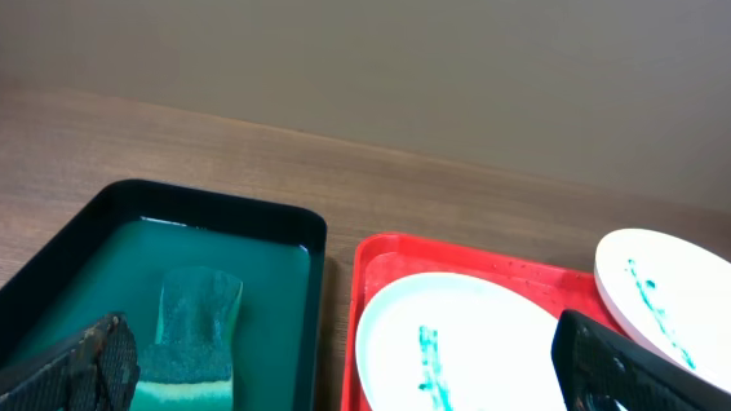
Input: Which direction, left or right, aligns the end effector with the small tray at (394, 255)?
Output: right
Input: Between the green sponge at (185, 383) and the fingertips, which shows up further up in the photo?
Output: the fingertips
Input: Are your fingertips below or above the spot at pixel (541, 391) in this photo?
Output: above
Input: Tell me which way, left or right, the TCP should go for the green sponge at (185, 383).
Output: left
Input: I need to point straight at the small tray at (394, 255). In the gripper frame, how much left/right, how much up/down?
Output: 47 millimeters right and 164 millimeters down
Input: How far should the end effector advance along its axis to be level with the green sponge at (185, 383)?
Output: 85 millimeters
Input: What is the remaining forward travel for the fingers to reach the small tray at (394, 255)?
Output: 261 millimeters
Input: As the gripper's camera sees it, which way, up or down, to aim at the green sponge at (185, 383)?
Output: down
